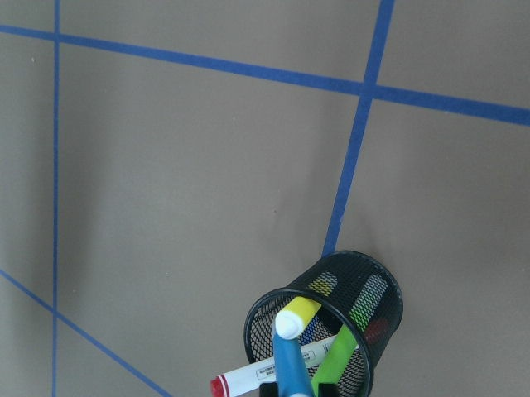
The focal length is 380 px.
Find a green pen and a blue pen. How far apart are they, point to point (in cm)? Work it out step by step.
Green pen: at (330, 371), depth ≈ 23.1 cm
Blue pen: at (293, 380), depth ≈ 17.5 cm
Gap across the image ≈ 3.4 cm
Depth gap = 23.1 - 17.5 = 5.6 cm
Straight-line distance = √(gap across the image² + depth gap²) = √(3.4² + 5.6²) = 6.6 cm
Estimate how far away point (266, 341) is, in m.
0.281
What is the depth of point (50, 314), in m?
0.596
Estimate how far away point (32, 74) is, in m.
0.512
